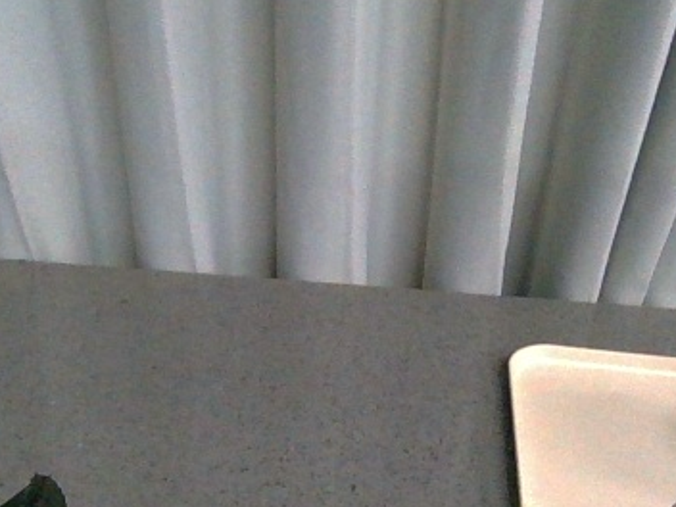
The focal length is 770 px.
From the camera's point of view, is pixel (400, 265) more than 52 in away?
No.
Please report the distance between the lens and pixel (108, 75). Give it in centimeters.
About 63.6 cm.
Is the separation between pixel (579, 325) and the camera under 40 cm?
No.
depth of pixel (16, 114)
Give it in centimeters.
The depth is 62.6 cm.
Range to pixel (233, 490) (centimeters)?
Roughly 43.3 cm.
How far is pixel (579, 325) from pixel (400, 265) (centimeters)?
Straight line: 16.3 cm.
